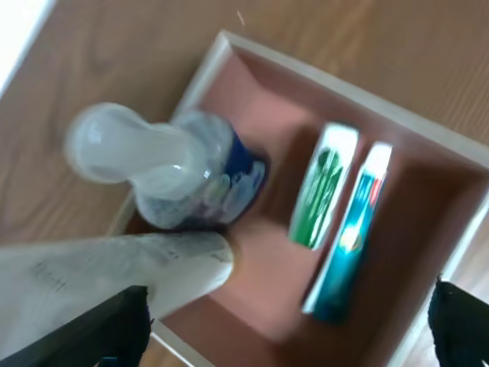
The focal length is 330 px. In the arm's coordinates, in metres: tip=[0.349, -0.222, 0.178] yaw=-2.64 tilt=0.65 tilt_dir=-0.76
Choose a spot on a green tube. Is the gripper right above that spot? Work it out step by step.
Green tube: at (323, 184)
Spot straight below the gripper: (330, 261)
Error right in the image ≈ 0.000 m
Error up in the image ≈ 0.055 m
Image right, in the arm's axes = (cos(yaw), sin(yaw)) = (cos(-2.64), sin(-2.64)) = (-0.877, -0.481)
Image up, in the arm's axes = (-sin(yaw), cos(yaw)) = (0.481, -0.877)
Move = error right * image right + error up * image up = 0.000 * (-0.877, -0.481) + 0.055 * (0.481, -0.877) = (0.026, -0.048) m
New position = tip + move = (0.349, -0.222) + (0.026, -0.048) = (0.375, -0.270) m
Length of the move = sqrt(0.026^2 + (-0.048)^2) = 0.055 m
Lined up (within 0.02 m)? 0.055 >= 0.02, so no
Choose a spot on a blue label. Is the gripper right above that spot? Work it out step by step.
Blue label: at (240, 160)
Spot straight below the gripper: (330, 261)
Error right in the image ≈ -0.053 m
Error up in the image ≈ 0.069 m
Image right, in the arm's axes = (cos(yaw), sin(yaw)) = (cos(-2.64), sin(-2.64)) = (-0.877, -0.481)
Image up, in the arm's axes = (-sin(yaw), cos(yaw)) = (0.481, -0.877)
Move = error right * image right + error up * image up = -0.053 * (-0.877, -0.481) + 0.069 * (0.481, -0.877) = (0.080, -0.035) m
New position = tip + move = (0.349, -0.222) + (0.080, -0.035) = (0.429, -0.257) m
Length of the move = sqrt(0.080^2 + (-0.035)^2) = 0.087 m
Lined up (within 0.02 m)? 0.087 >= 0.02, so no
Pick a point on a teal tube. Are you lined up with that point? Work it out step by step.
Teal tube: at (349, 250)
Spot straight below the gripper: (330, 261)
Error right in the image ≈ 0.016 m
Error up in the image ≈ 0.008 m
Image right, in the arm's axes = (cos(yaw), sin(yaw)) = (cos(-2.64), sin(-2.64)) = (-0.877, -0.481)
Image up, in the arm's axes = (-sin(yaw), cos(yaw)) = (0.481, -0.877)
Move = error right * image right + error up * image up = 0.016 * (-0.877, -0.481) + 0.008 * (0.481, -0.877) = (-0.010, -0.015) m
New position = tip + move = (0.349, -0.222) + (-0.010, -0.015) = (0.339, -0.237) m
Length of the move = sqrt((-0.010)^2 + (-0.015)^2) = 0.018 m
Lined up (within 0.02 m)? 0.018 < 0.02, so yes
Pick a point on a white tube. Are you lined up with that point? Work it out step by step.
White tube: at (107, 274)
Spot straight below the gripper: (330, 261)
Error right in the image ≈ -0.094 m
Error up in the image ≈ 0.000 m
Image right, in the arm's axes = (cos(yaw), sin(yaw)) = (cos(-2.64), sin(-2.64)) = (-0.877, -0.481)
Image up, in the arm's axes = (-sin(yaw), cos(yaw)) = (0.481, -0.877)
Move = error right * image right + error up * image up = -0.094 * (-0.877, -0.481) + 0.000 * (0.481, -0.877) = (0.082, 0.045) m
New position = tip + move = (0.349, -0.222) + (0.082, 0.045) = (0.431, -0.177) m
Length of the move = sqrt(0.082^2 + 0.045^2) = 0.094 m
Lined up (within 0.02 m)? 0.094 >= 0.02, so no
